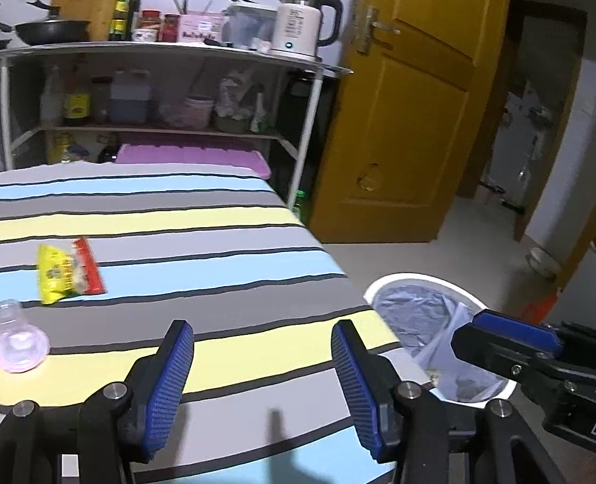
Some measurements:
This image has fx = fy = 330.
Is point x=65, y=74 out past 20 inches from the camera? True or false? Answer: true
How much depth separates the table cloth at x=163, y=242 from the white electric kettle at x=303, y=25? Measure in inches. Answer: approximately 19.0 inches
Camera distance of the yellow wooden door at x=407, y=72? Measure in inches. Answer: approximately 42.9 inches
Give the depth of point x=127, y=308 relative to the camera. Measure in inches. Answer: approximately 9.5 inches
